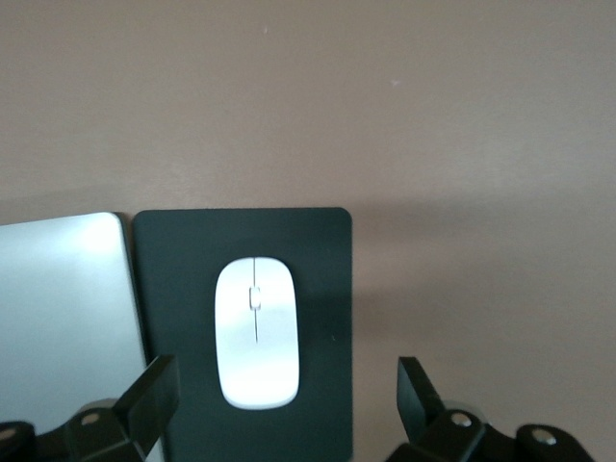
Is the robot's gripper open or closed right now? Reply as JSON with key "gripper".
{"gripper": "open"}
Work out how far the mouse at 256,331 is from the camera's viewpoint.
27.7 cm
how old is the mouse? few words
Can't tell from the photo
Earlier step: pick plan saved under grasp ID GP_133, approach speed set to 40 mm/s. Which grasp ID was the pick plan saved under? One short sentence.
The pick plan was saved under grasp ID GP_133.
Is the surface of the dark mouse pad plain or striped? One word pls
Plain
